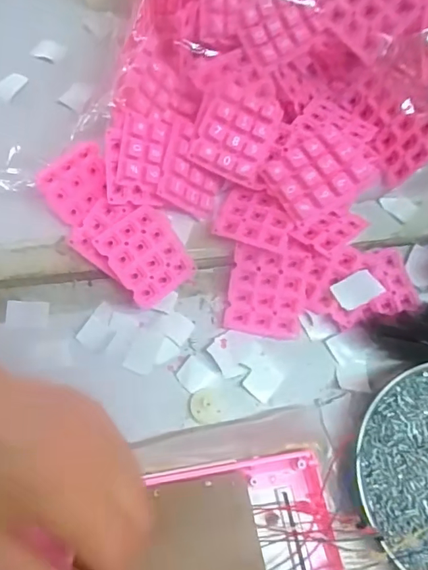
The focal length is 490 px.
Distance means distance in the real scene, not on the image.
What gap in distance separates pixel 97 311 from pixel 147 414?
0.258ft

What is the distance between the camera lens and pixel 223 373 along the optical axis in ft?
1.09

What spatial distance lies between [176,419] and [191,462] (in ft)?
0.16

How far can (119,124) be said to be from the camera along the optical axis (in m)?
0.33

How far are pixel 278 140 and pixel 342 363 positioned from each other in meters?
0.16

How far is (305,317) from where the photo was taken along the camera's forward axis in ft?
1.15

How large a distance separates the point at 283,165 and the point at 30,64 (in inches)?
9.38

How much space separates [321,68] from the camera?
38.3cm

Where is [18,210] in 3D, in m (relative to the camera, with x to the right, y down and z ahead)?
(-0.141, -0.054, 0.336)

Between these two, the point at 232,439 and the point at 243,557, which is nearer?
the point at 243,557

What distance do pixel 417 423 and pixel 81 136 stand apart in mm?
285

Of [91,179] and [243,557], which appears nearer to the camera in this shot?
[243,557]

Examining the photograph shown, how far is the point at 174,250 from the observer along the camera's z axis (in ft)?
1.10

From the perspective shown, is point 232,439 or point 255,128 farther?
point 255,128

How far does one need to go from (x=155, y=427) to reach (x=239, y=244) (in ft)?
0.45

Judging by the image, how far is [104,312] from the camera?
333 millimetres

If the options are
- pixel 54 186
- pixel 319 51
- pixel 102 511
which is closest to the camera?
pixel 102 511

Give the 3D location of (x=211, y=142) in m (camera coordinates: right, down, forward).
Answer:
(-0.003, -0.096, 0.334)

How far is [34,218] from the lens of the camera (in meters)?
0.34

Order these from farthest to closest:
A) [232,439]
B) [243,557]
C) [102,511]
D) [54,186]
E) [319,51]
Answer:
[319,51], [54,186], [232,439], [243,557], [102,511]

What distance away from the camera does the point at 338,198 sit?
0.33m

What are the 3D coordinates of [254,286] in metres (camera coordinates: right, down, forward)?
(0.026, 0.001, 0.345)

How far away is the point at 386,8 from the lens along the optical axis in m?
0.35
